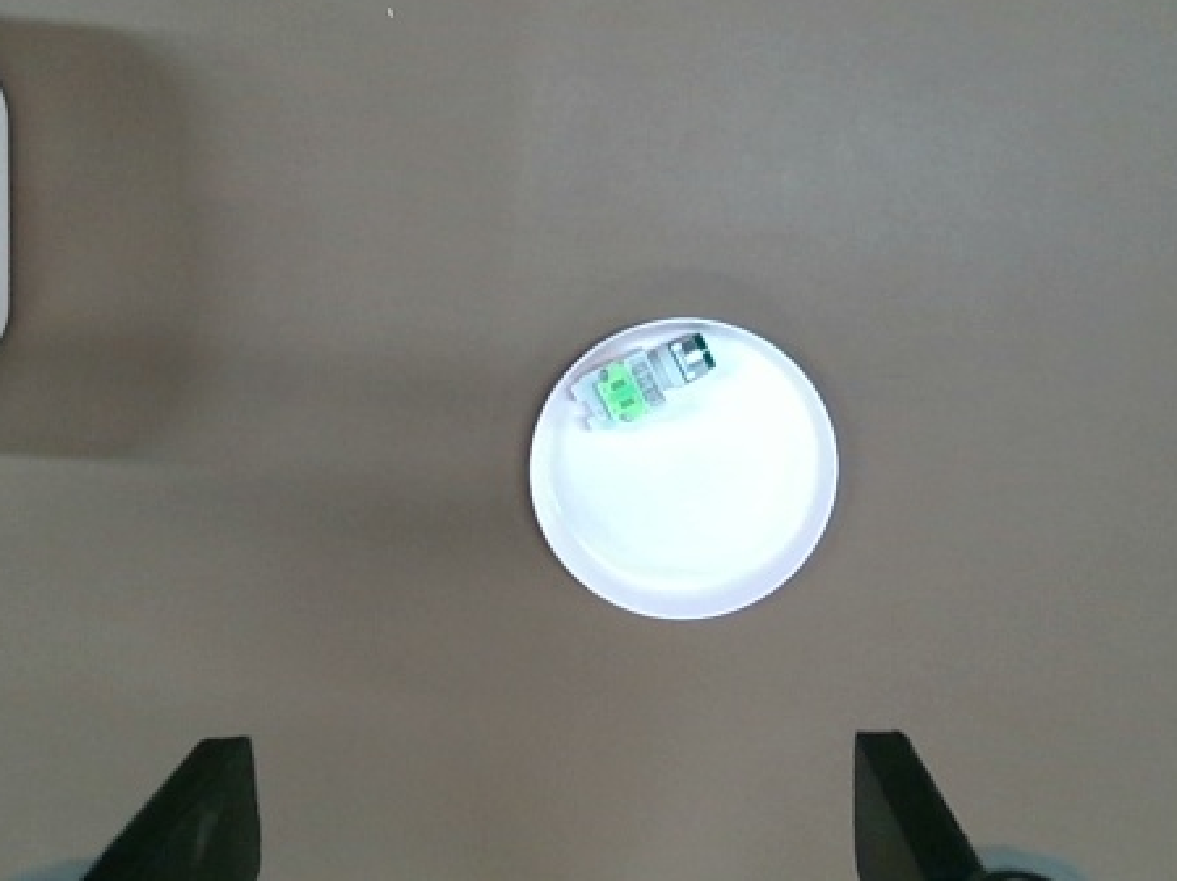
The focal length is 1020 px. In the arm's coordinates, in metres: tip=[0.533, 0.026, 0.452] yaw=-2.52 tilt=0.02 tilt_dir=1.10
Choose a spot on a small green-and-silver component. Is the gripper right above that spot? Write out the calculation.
Small green-and-silver component: pixel (643, 389)
Spot straight below the gripper: (611, 393)
Error right in the image ≈ 0.019 m
Error up in the image ≈ 0.002 m
Image right, in the arm's axes = (cos(yaw), sin(yaw)) = (cos(-2.52), sin(-2.52)) = (-0.813, -0.582)
Image up, in the arm's axes = (-sin(yaw), cos(yaw)) = (0.582, -0.813)
Move = error right × image right + error up × image up = 0.019 × (-0.813, -0.582) + 0.002 × (0.582, -0.813) = (-0.014, -0.013) m
New position = tip + move = (0.533, 0.026) + (-0.014, -0.013) = (0.519, 0.013) m
Length of the move = √((-0.014)² + (-0.013)²) = 0.019 m
Lined up (within 0.02 m)? 0.019 < 0.02, so yes
